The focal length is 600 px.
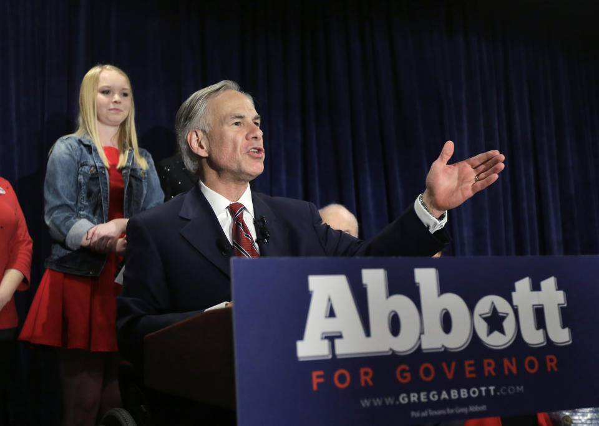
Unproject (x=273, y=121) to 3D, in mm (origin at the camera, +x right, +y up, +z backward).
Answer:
(-155, 550, -3607)

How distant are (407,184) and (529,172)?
44.4 inches

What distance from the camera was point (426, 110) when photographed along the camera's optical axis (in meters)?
4.04

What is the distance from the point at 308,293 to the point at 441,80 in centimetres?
363

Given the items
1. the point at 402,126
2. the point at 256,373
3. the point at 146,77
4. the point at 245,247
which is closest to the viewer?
the point at 256,373

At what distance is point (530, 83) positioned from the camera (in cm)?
458

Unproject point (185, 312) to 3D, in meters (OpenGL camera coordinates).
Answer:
(-0.25, -0.22, -1.32)

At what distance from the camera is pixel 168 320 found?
128 cm

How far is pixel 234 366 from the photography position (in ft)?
2.31

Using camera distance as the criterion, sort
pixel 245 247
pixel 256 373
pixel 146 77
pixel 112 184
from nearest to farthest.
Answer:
pixel 256 373 < pixel 245 247 < pixel 112 184 < pixel 146 77

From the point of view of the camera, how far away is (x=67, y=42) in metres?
2.98

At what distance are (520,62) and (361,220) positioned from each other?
190cm

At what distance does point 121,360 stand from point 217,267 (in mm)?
1064

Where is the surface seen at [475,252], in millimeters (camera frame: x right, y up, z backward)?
(1211, -270, -4137)

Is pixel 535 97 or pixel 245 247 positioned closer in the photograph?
pixel 245 247

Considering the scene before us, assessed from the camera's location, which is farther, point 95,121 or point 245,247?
point 95,121

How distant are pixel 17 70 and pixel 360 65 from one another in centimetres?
203

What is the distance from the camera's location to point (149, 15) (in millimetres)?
3281

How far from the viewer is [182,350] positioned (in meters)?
0.91

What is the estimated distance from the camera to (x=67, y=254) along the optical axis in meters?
2.20

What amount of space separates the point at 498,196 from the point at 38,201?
301 cm

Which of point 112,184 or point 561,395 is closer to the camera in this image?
point 561,395

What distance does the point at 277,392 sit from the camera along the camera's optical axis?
0.71 m
